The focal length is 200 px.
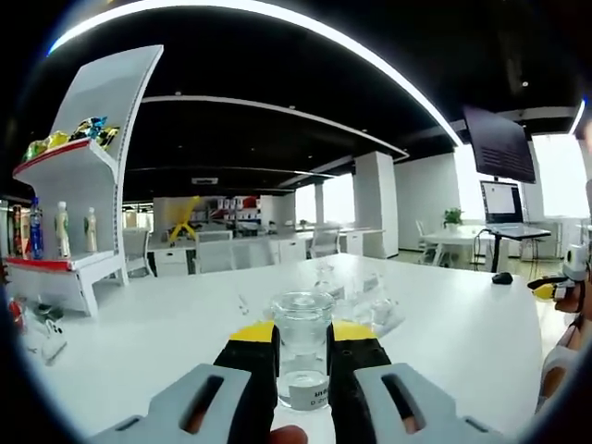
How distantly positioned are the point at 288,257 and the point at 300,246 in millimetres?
234

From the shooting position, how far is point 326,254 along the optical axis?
2.84 m

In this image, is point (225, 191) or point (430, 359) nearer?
point (430, 359)

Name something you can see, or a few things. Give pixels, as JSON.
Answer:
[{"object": "white display shelf", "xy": [84, 185]}, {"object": "white table", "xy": [147, 342]}, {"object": "clear glass reagent bottle", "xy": [302, 344]}, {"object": "clear acrylic reagent rack", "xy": [359, 298]}]

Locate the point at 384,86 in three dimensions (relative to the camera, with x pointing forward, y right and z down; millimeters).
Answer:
(2205, 1232, -2088)

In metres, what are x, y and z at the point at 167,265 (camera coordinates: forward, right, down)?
(1.821, -1.540, 0.464)

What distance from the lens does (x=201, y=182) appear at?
202.55 inches

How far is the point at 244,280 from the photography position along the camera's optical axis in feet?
2.66

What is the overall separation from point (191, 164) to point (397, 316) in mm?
5299

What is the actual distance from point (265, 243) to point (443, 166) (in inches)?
196.92

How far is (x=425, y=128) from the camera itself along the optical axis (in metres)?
3.15

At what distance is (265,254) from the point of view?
1.18 metres

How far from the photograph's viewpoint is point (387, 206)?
4.29 meters

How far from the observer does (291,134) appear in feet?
12.22

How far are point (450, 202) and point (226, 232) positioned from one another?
4.93m

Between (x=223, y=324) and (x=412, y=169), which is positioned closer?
(x=223, y=324)

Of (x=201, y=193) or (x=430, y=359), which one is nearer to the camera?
(x=430, y=359)

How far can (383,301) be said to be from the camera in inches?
15.14
